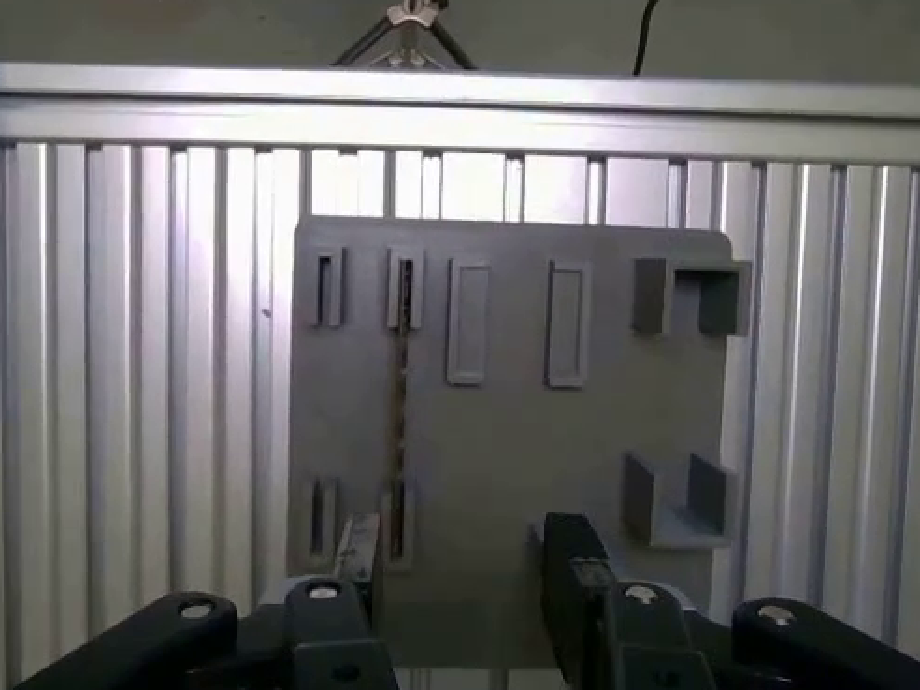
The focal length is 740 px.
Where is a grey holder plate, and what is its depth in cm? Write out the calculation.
Location: (565, 373)
Opposite edges: (508, 664), (523, 225)
Size in pixels = √((523 − 508)² + (664 − 225)²) = 439 px
True size ≈ 21.3 cm
Depth = focal length × true size / size in pixels = 740 × 21.3 / 439 = 35.9 cm
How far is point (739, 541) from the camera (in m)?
0.364
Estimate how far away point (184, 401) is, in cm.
35.4
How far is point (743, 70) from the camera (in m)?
1.151
